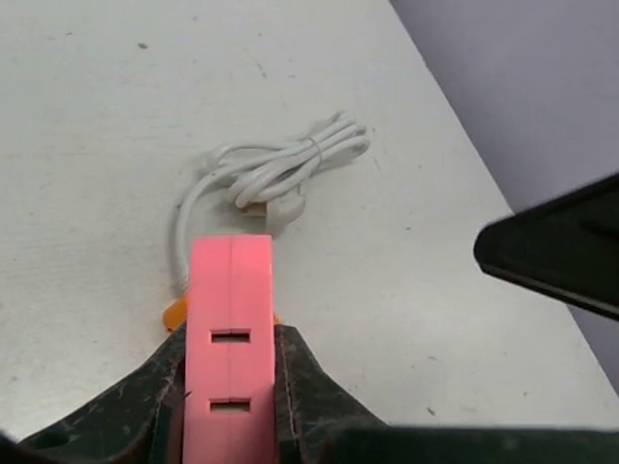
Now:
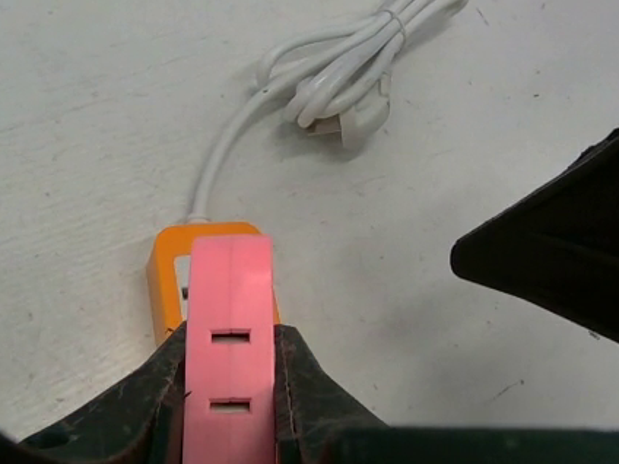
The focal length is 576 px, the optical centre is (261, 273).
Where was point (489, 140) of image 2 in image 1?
[372, 252]
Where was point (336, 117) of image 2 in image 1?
[264, 204]
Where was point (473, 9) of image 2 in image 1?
[371, 157]
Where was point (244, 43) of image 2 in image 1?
[202, 138]
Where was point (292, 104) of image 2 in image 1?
[233, 187]
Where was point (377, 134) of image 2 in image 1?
[291, 228]
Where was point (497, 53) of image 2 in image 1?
[384, 191]
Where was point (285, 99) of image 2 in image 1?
[226, 185]
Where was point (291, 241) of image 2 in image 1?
hidden
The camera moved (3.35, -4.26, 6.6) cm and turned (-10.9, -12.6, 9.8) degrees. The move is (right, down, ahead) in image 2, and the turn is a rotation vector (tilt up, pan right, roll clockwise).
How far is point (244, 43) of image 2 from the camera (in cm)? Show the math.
Same point in image 1: (202, 138)
Lens distortion: small
Corrected for the turn = (202, 138) rotated by (10.9, 12.6, -9.8) degrees = (296, 18)
Parallax in x = 296 - 244 = 52 px
Pixels from centre = 296 - 261 = 35 px
Depth = (focal length * move right - pixels from centre * move ahead) / parallax = (576 * 3.35 - 35 * 6.6) / 52 = (1929.6 - 231) / 52 = 1698.6 / 52 = 32.7 cm
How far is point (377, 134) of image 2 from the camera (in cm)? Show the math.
Same point in image 1: (291, 228)
Lens distortion: small
Corrected for the turn = (291, 228) rotated by (10.9, 12.6, -9.8) degrees = (406, 95)
Parallax in y = 95 - 134 = -39 px
Pixels from centre = 95 - 273 = -178 px
Depth = (focal length * move down - pixels from centre * move ahead) / parallax = (576 * (-4.26) - (-178) * 6.6) / (-39) = (-2453.76 - (-1174.8)) / (-39) = -1278.96 / (-39) = 32.8 cm
